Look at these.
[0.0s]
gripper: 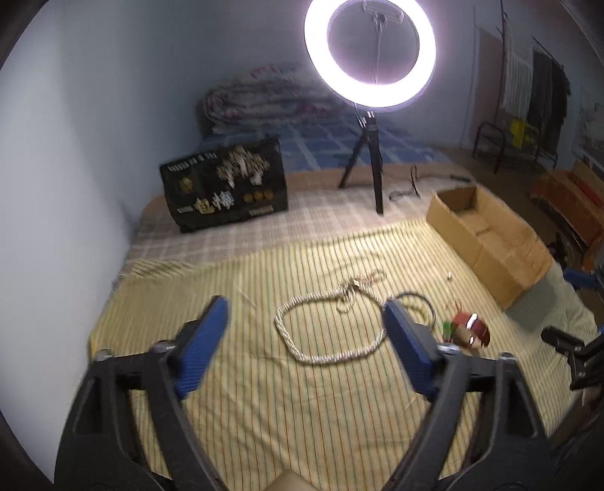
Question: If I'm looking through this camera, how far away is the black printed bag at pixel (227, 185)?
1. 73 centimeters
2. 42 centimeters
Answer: 2

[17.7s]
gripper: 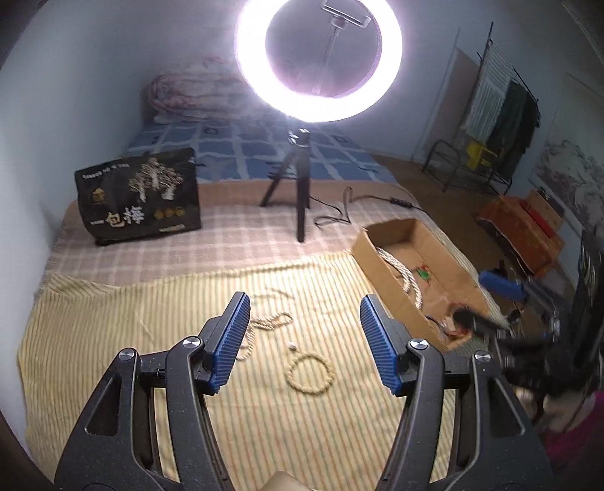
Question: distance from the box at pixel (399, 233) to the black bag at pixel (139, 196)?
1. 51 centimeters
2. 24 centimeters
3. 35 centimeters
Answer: 1

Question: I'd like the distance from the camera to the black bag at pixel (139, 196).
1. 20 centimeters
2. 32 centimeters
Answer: 2

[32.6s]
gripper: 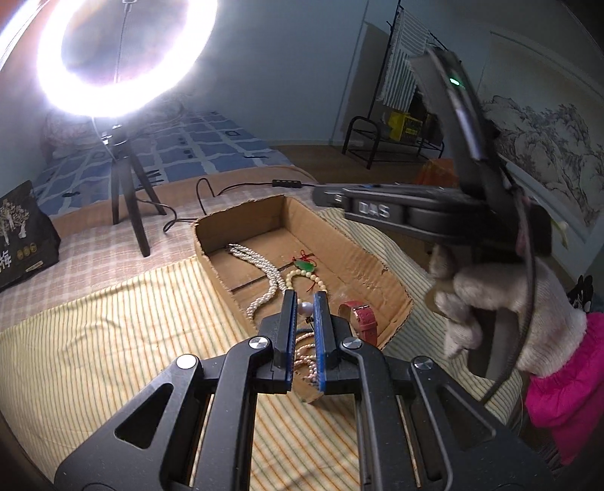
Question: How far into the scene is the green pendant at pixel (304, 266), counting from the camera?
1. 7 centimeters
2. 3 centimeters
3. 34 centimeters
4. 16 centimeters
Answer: 3

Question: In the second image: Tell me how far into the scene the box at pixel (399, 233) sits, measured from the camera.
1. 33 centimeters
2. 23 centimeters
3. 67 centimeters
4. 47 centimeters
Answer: 4

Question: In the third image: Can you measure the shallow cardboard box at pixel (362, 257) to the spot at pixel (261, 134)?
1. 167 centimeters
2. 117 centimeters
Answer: 1

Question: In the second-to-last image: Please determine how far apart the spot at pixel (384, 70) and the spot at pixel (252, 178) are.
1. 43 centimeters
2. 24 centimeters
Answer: 1

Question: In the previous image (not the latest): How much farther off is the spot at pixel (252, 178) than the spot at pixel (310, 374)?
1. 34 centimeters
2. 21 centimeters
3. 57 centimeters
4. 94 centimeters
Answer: 1

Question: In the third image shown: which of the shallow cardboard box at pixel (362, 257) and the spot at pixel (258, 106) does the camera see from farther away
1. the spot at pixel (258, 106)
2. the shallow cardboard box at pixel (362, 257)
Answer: 1

